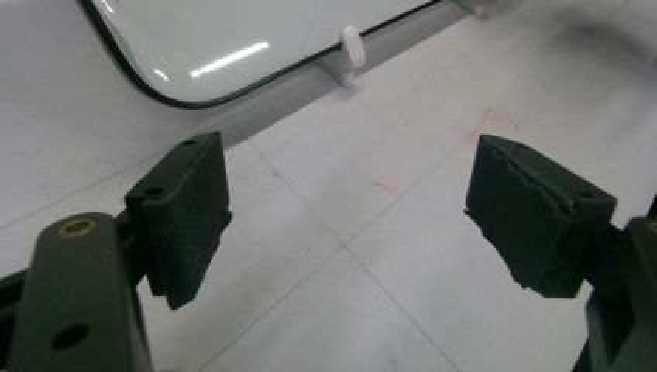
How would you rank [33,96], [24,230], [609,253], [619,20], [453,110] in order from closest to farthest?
[609,253], [24,230], [33,96], [453,110], [619,20]

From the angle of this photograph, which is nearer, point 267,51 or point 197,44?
point 197,44

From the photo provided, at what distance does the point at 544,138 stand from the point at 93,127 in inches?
10.78

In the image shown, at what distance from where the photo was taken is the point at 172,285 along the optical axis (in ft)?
0.254

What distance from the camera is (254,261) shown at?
5.81 inches

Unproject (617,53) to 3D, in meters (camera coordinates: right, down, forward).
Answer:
(0.277, -0.128, 0.321)

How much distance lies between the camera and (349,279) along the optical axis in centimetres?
15.2

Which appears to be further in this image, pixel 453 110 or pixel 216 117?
pixel 453 110

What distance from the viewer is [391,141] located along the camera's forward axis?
0.200m

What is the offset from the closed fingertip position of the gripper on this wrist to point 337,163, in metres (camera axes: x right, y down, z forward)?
(0.000, -0.008, 0.077)

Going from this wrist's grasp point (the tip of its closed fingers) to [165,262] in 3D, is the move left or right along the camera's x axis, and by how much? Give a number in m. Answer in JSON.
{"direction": "left", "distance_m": 0.041}

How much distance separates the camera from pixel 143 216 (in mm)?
72

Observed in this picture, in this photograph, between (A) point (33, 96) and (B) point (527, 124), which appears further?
(B) point (527, 124)

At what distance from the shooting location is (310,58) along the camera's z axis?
0.183 m

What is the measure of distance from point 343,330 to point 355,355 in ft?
0.035

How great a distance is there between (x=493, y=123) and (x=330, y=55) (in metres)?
0.119

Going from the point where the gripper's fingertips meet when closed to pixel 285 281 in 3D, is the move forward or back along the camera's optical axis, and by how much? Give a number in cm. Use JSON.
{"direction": "forward", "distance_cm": 3.8}

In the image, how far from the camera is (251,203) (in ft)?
0.530

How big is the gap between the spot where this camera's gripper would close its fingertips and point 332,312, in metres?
0.068

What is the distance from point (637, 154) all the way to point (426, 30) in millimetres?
182

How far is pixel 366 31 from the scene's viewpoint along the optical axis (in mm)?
205

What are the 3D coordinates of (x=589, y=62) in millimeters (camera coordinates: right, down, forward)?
(235, -111, 300)

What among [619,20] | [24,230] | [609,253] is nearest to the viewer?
[609,253]

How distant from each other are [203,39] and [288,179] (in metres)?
0.075

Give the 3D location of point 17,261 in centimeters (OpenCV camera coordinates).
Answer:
(-12.0, 2.9, 12.9)

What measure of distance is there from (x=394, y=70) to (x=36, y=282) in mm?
225

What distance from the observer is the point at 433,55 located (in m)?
0.254
